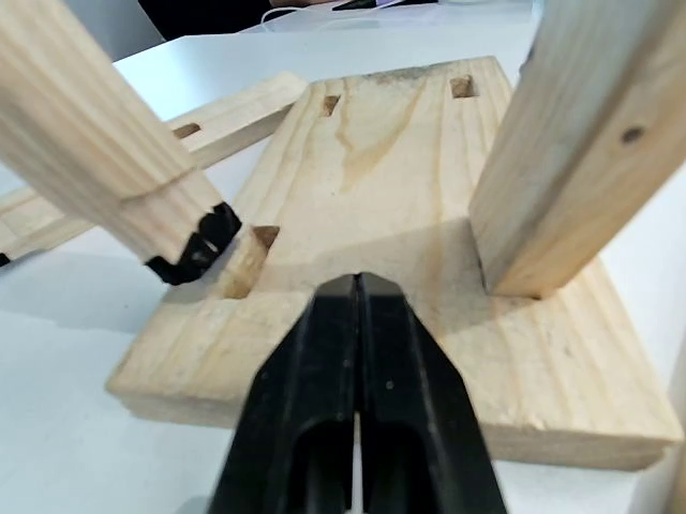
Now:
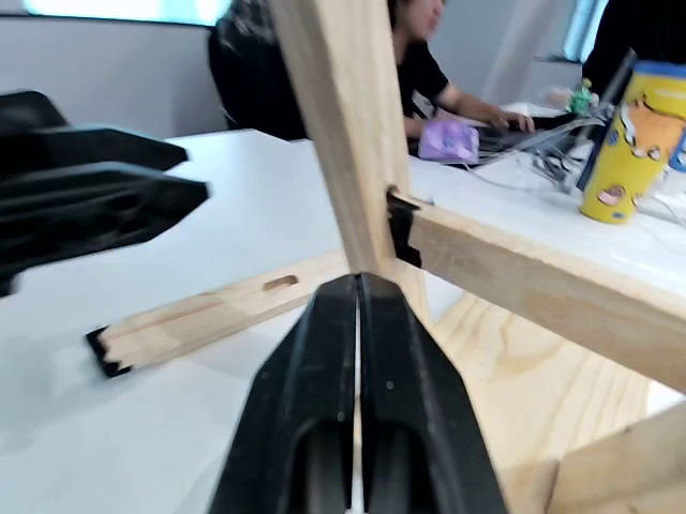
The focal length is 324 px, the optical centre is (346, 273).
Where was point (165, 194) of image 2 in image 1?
moved
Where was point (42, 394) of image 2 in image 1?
out of view
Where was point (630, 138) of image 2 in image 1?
out of view
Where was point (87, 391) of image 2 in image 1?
out of view
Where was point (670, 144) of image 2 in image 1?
out of view
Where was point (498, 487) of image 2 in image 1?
on the gripper
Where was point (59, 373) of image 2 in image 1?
out of view
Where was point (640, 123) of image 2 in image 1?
out of view
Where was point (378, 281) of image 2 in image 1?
on the gripper
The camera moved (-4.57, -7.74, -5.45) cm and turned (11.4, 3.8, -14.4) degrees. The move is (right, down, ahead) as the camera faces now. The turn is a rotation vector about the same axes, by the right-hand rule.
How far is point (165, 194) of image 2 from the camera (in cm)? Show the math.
In image 1: it moved, so can't triangulate
Depth ≈ 13.3 cm
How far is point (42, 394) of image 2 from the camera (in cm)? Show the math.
In image 1: out of view, so can't triangulate
Depth ≈ 20.3 cm
